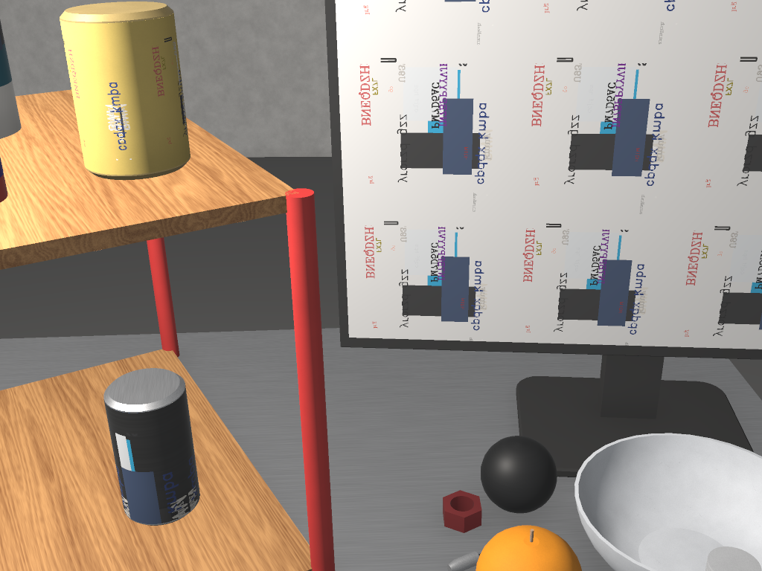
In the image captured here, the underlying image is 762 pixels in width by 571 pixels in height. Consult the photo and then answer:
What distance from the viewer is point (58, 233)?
507 mm

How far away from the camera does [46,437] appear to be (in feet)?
2.842

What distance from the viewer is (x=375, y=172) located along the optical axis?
2.577 feet

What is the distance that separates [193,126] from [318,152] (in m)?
3.296

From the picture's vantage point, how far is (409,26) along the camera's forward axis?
0.729 metres

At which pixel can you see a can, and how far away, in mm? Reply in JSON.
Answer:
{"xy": [152, 445], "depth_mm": 705}

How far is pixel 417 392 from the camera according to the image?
3.121 feet

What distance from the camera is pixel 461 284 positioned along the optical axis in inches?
32.45

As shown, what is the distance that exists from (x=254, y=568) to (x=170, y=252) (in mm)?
2393

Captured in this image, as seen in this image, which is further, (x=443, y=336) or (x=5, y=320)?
(x=5, y=320)

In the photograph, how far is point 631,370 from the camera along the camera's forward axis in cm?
85.7

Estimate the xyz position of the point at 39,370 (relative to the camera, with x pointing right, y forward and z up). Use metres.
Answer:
(-0.398, 1.011, -0.099)

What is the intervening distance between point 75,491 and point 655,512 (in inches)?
20.34

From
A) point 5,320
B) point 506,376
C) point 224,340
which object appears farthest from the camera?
point 5,320

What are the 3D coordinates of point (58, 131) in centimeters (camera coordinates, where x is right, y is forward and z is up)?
(-26.9, 72.3, 12.9)

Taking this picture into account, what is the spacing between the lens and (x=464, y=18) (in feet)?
2.369

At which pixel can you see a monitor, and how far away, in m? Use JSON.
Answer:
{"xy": [555, 197], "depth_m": 0.779}

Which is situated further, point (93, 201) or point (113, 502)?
point (113, 502)

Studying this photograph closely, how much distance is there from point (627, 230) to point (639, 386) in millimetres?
172
